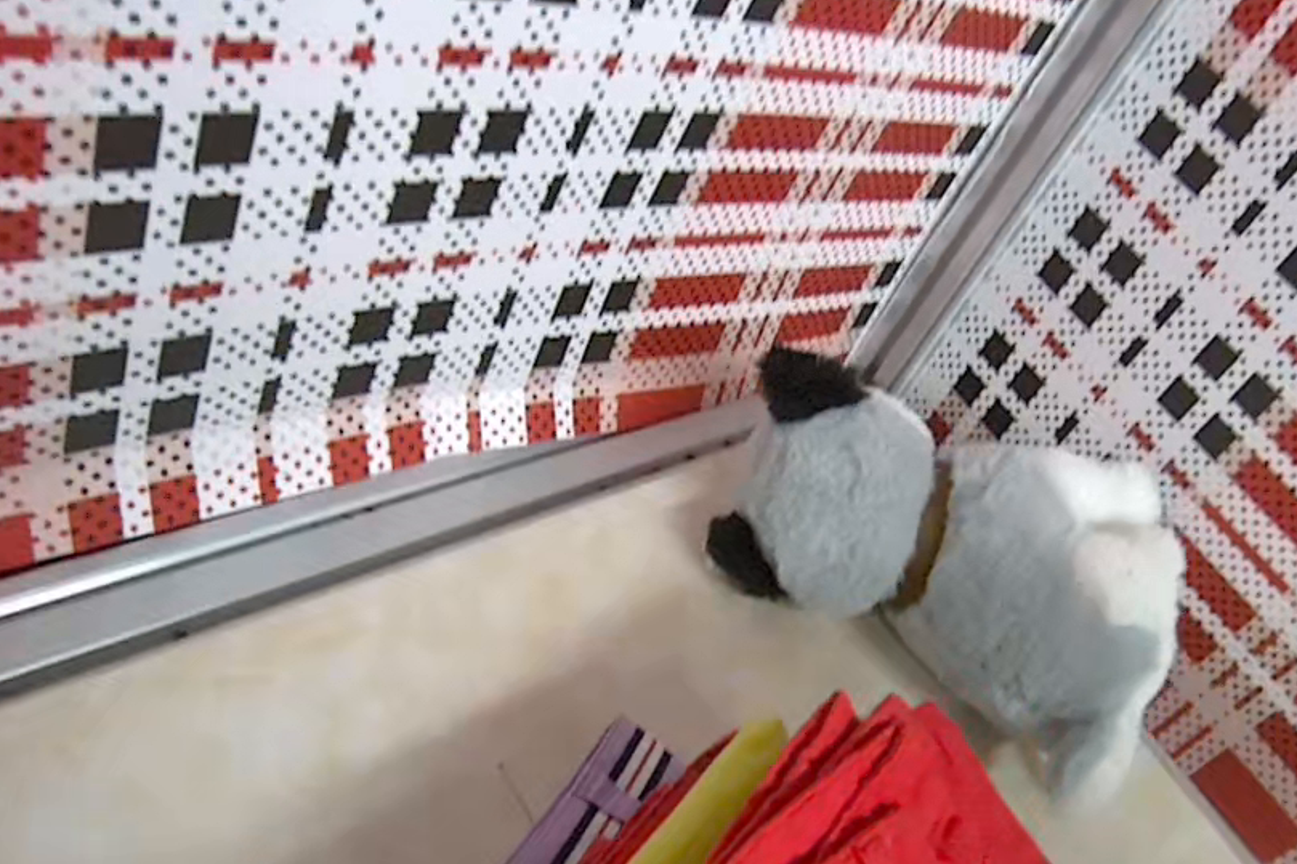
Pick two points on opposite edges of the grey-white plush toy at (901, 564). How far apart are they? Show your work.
Physical size ≈ 22.2 cm
Edges: (738, 508), (1169, 656)
Size in the image = sqrt((1169 - 738)^2 + (656 - 508)^2) = 456 px
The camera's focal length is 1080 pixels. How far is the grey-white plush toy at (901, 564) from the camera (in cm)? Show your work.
Distance = focal length * physical size / size in the image = 1080 * 22.2 / 456 = 52.6 cm
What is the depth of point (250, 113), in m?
0.359
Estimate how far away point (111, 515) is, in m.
0.452
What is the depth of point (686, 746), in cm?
49.5
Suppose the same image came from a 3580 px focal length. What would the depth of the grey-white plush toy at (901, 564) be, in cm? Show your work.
Distance = focal length * physical size / size in the image = 3580 * 22.2 / 456 = 174.3 cm
